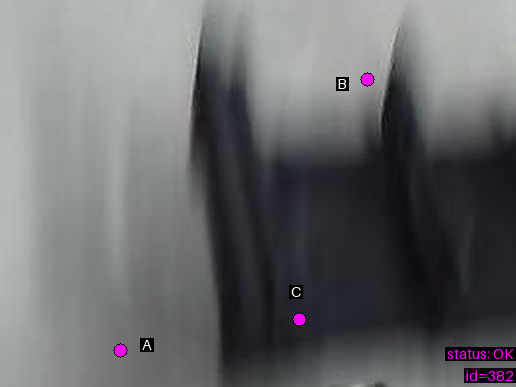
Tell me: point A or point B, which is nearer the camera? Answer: point A
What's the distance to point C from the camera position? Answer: 35.2 cm
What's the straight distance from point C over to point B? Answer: 16.5 cm
